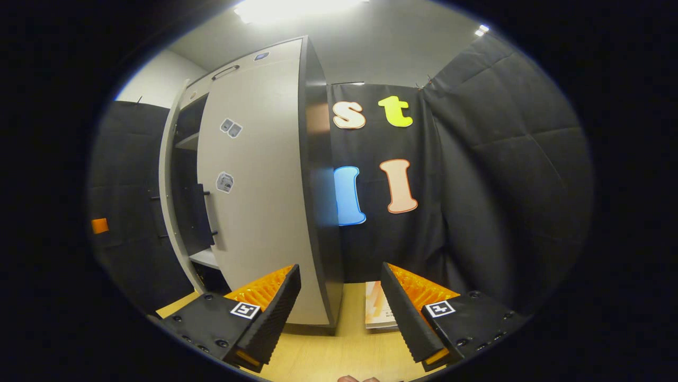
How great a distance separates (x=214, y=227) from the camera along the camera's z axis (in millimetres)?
291

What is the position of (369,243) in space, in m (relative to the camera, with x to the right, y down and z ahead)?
(0.157, 0.285, 0.837)

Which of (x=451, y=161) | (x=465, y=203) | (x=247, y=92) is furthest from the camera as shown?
(x=451, y=161)

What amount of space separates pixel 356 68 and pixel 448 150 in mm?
967

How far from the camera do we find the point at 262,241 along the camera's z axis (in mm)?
304

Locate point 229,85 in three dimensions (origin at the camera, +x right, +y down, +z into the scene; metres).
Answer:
(-0.269, -0.302, 0.259)

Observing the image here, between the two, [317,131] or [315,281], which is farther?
[317,131]

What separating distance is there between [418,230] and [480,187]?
0.450m

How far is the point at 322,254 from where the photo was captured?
32.8 centimetres

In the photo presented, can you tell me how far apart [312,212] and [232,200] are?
168 mm

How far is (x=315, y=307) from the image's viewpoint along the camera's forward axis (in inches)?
13.11

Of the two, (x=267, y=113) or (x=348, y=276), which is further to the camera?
(x=348, y=276)

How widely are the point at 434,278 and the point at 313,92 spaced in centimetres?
121.4

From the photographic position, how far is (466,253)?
616 millimetres

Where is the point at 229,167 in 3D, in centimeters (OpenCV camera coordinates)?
(-22.2, -6.3, 28.1)

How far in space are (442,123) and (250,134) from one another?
1.021 meters

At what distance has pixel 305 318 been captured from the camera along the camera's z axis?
33.9 cm

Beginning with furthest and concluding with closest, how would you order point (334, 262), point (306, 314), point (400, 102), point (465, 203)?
1. point (400, 102)
2. point (465, 203)
3. point (334, 262)
4. point (306, 314)

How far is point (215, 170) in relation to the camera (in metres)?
0.278

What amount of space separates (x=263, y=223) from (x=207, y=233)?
13.3 centimetres

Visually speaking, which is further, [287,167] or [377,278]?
[377,278]

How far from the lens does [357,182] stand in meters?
0.847

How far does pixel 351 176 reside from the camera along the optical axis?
774 millimetres
